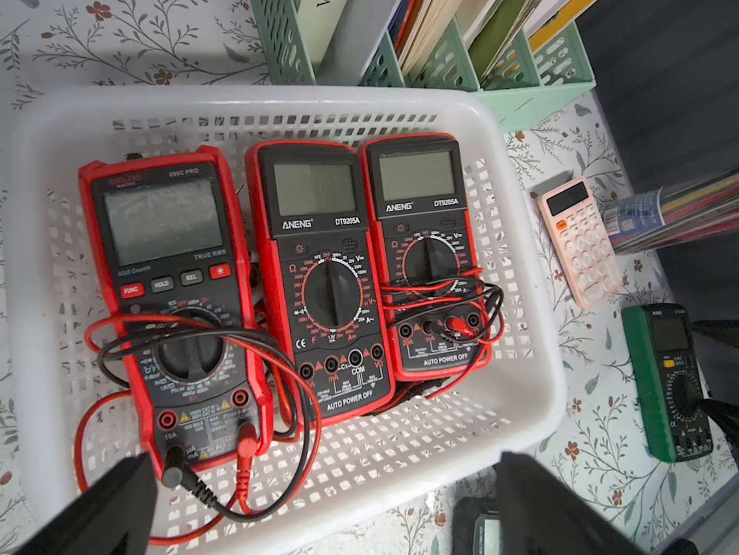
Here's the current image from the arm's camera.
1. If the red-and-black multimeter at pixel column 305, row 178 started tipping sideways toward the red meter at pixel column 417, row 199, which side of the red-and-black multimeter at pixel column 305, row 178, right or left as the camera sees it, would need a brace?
right
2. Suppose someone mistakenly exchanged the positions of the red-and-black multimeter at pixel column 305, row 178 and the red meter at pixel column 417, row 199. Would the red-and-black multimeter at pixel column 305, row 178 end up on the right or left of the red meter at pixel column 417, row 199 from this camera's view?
right
